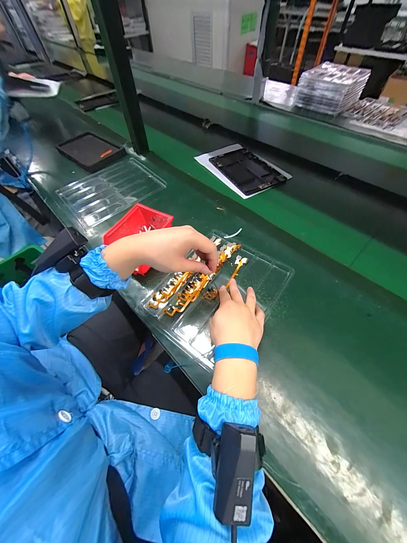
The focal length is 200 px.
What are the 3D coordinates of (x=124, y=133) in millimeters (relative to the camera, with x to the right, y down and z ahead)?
(-356, -617, 919)

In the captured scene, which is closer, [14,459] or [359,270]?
[14,459]

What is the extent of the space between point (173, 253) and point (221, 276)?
18.2cm

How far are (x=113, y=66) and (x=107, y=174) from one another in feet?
1.029

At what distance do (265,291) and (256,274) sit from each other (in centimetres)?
4.4

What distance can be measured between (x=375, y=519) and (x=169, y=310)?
0.391 meters

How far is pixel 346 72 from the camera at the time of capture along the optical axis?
1.017m

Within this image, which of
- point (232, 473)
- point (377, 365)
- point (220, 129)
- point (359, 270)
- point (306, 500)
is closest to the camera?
point (232, 473)

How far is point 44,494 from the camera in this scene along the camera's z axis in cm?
18.7

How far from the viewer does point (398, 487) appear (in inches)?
10.36

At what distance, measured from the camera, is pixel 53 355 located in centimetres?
43.2

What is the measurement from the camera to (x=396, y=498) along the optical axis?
10.16 inches

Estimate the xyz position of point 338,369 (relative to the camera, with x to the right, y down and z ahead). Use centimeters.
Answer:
(22.6, 16.4, 34.2)

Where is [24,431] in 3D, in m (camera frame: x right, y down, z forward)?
(-0.184, 0.165, 0.210)

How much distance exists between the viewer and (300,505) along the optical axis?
26.2 cm

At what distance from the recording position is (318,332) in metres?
0.377

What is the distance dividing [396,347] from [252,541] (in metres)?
0.355

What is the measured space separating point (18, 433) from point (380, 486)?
432mm

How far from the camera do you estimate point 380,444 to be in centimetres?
28.6

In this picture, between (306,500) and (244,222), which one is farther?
(244,222)

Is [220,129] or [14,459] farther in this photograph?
[220,129]

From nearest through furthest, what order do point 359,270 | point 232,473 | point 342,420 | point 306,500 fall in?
point 232,473
point 306,500
point 342,420
point 359,270

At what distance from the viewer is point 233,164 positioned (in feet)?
2.313
